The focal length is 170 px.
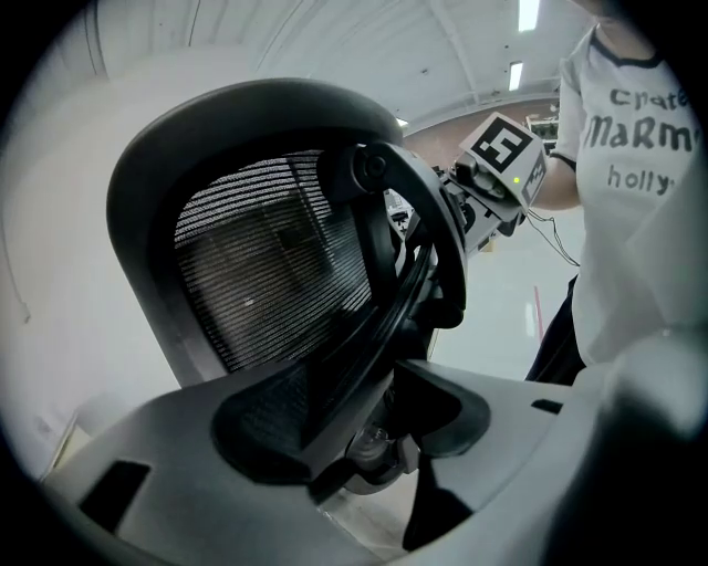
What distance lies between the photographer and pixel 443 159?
3893mm
